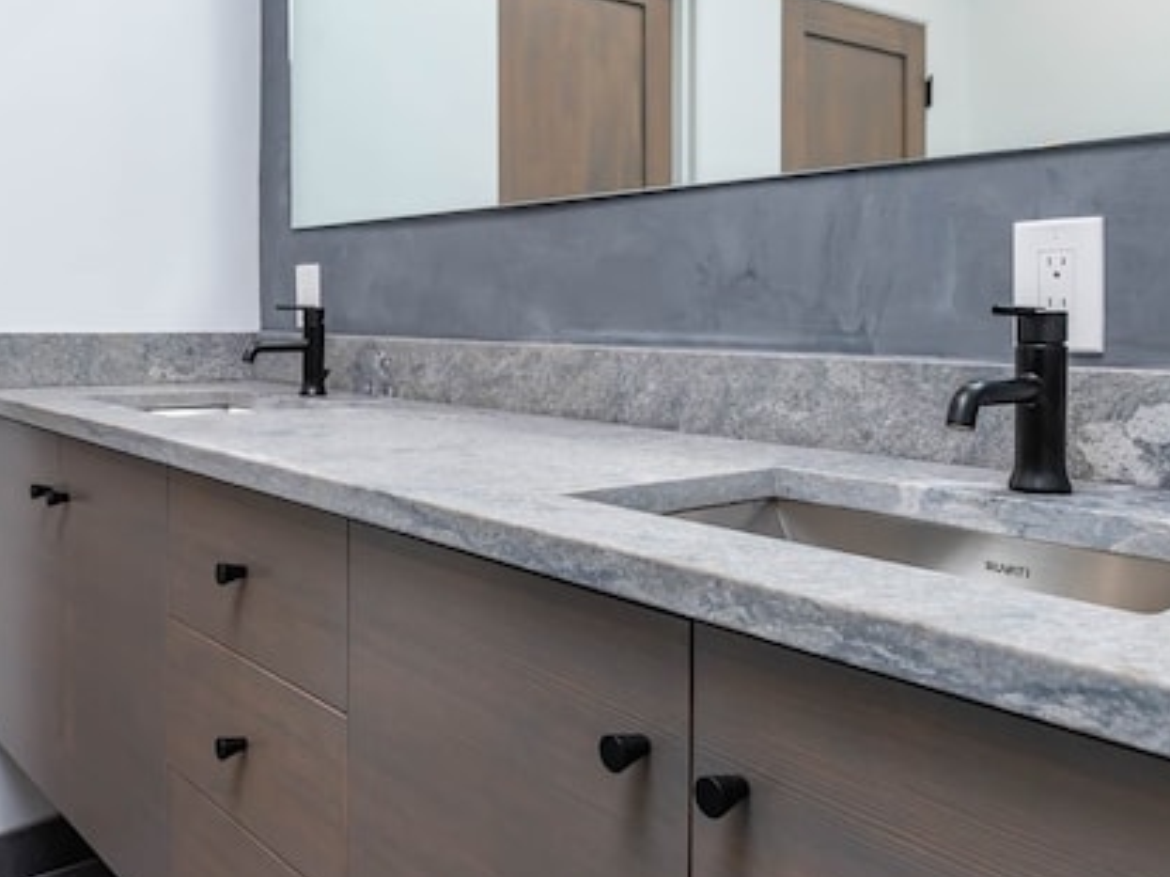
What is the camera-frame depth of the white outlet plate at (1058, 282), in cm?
103.1
